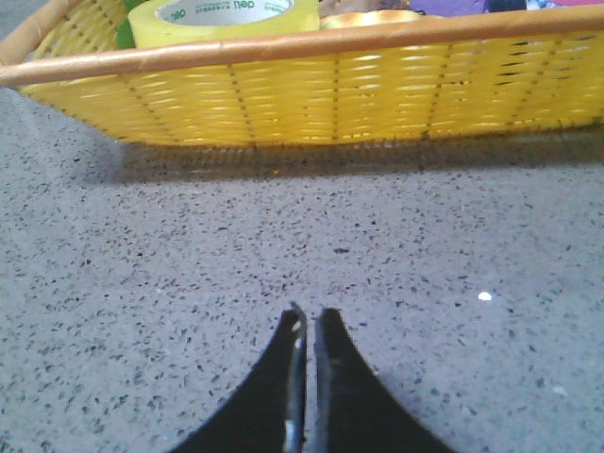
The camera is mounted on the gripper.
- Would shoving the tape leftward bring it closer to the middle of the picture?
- no
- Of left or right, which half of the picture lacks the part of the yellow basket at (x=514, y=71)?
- left
